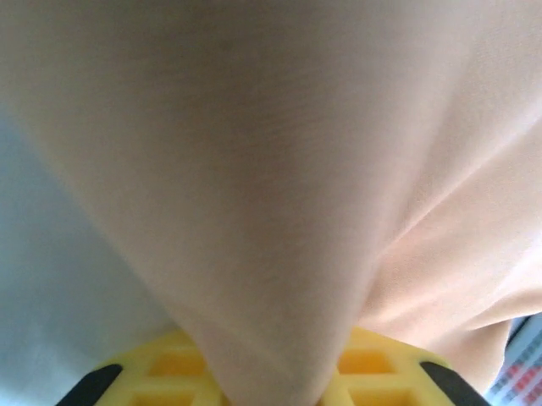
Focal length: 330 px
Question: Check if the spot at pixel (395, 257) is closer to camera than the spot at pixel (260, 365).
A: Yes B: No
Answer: B: No

